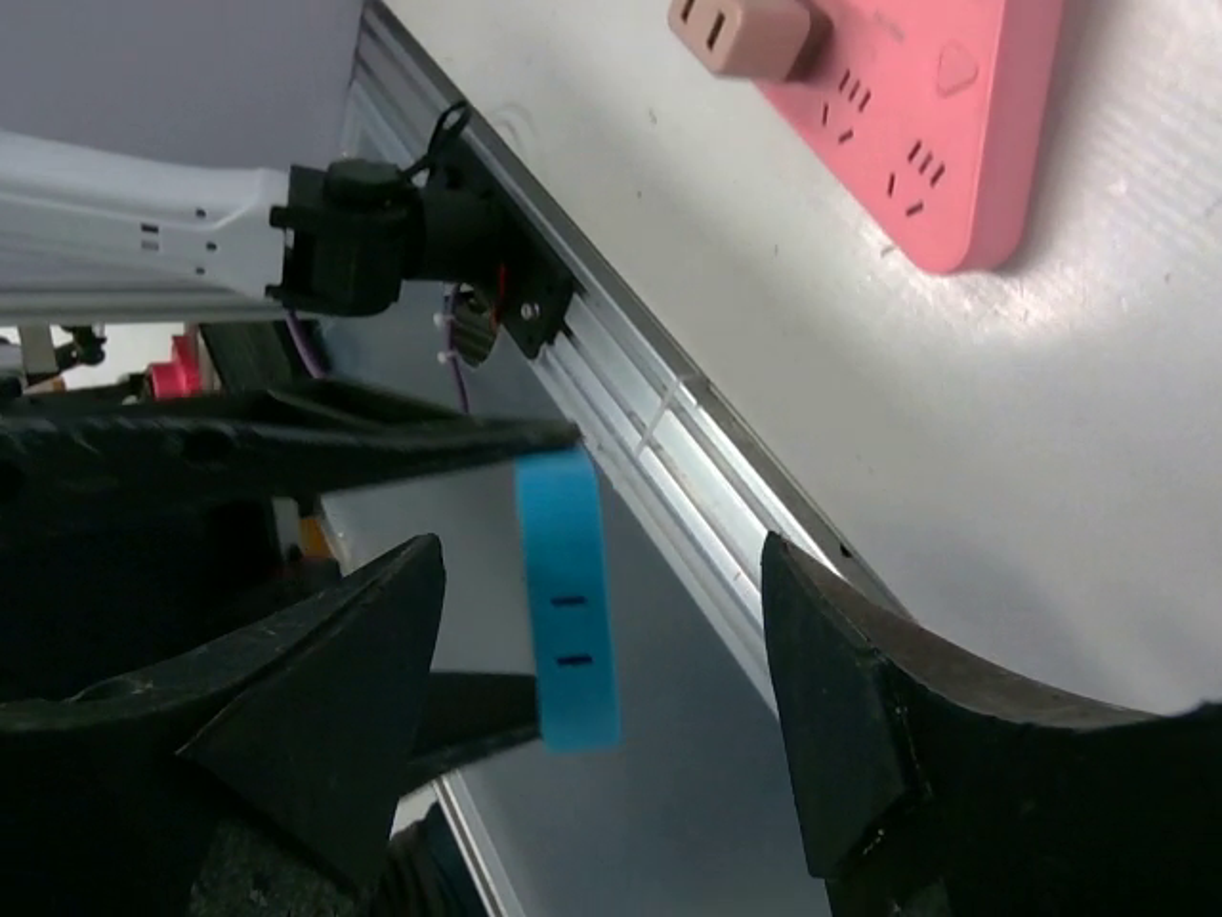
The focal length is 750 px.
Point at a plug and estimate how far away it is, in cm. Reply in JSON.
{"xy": [753, 39], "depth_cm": 25.9}
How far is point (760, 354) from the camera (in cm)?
36.7
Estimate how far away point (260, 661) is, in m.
0.082
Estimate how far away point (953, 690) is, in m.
0.071
